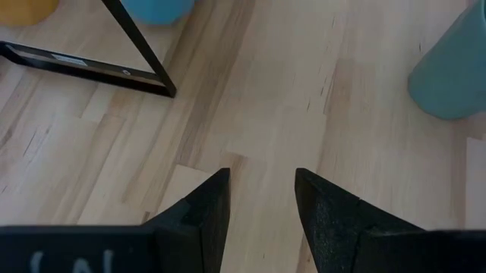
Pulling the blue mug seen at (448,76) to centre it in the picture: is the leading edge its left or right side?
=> left
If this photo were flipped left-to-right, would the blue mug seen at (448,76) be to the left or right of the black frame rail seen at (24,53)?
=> left
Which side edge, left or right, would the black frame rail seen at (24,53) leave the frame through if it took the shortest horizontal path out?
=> left
